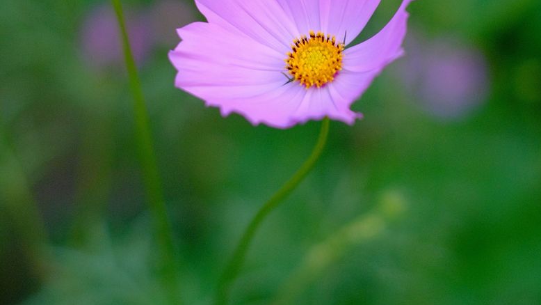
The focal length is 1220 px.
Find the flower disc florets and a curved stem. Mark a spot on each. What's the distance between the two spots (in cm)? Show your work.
Flower disc florets: at (315, 59), depth ≈ 32.3 cm
Curved stem: at (151, 165), depth ≈ 32.3 cm
Gap in the image plane ≈ 5.2 cm
Depth gap = 32.3 - 32.3 = 0.0 cm
Straight-line distance = sqrt(gap in the image plane^2 + depth gap^2) = sqrt(5.2^2 + 0.0^2) = 5.2 cm
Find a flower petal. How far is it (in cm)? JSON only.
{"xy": [372, 56], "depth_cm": 30.3}
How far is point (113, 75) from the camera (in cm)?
49.1
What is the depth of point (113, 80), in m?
0.49
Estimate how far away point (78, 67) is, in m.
0.49
